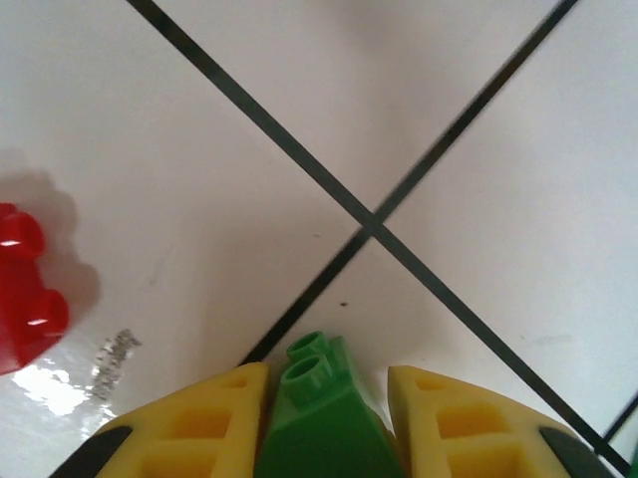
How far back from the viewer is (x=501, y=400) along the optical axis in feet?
0.23

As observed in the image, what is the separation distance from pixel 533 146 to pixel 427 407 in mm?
76

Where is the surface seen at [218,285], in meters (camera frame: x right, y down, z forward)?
(-0.023, 0.010, 0.092)

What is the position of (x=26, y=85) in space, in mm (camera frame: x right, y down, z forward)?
(-60, -33, 81)

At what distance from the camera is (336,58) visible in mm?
93

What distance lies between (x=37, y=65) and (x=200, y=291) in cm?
5.8

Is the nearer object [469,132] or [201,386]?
[201,386]

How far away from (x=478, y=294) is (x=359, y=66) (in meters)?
0.07

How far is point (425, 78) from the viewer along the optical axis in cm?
9.8

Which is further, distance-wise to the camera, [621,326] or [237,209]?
[621,326]

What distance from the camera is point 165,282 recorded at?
0.09 meters

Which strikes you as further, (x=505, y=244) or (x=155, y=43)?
(x=505, y=244)

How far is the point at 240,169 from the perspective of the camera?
0.09m

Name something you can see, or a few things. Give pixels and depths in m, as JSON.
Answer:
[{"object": "red lego", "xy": [25, 289], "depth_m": 0.080}, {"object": "green lego", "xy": [324, 418], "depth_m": 0.065}]

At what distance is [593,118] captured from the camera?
10.8 cm

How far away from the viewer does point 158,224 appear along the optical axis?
3.48 inches

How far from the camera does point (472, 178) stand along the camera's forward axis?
0.10 meters

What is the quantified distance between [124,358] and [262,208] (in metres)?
0.05
